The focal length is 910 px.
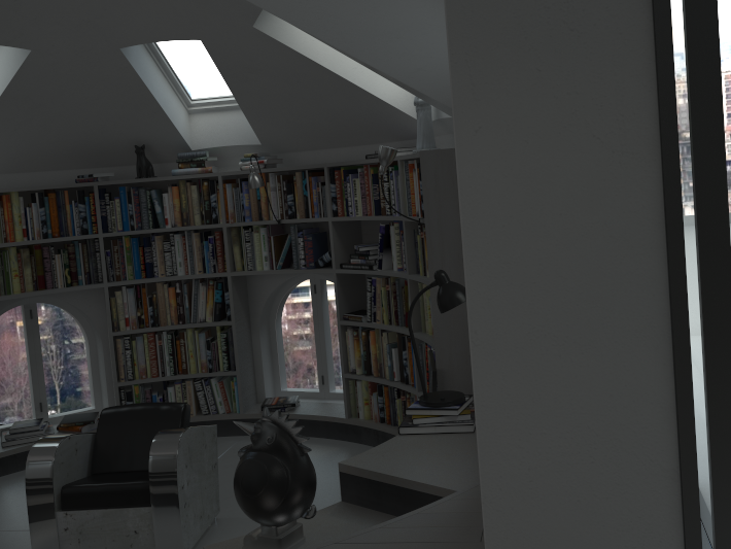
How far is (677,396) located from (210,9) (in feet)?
13.9

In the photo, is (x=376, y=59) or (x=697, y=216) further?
(x=376, y=59)

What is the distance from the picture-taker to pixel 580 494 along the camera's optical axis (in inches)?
95.2

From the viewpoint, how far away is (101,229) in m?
7.02

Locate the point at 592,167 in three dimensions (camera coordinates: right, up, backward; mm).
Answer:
(583, 275, -2307)

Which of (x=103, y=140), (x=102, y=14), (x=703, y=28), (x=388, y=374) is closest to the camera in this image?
(x=703, y=28)

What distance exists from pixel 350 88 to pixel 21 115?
239cm

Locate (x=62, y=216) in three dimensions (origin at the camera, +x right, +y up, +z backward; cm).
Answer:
(-226, 44, -695)

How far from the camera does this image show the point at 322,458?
6.46 meters

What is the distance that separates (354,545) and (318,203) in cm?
383

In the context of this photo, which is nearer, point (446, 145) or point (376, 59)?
point (376, 59)

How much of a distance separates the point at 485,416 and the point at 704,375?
0.58 m

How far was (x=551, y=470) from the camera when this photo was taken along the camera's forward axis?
2425 millimetres

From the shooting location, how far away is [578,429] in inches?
94.3

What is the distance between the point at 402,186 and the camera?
586 centimetres

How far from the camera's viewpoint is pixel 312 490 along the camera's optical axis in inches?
140

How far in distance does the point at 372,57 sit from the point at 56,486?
283 cm

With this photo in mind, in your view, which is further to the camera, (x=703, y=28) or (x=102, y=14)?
(x=102, y=14)

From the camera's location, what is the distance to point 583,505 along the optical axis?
242 centimetres

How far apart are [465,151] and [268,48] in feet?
12.4

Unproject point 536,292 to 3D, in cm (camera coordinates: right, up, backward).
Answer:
(45, -5, -238)

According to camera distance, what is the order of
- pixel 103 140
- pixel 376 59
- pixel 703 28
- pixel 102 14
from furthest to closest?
pixel 103 140 > pixel 102 14 > pixel 376 59 > pixel 703 28

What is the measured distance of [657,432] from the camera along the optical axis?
2355 millimetres
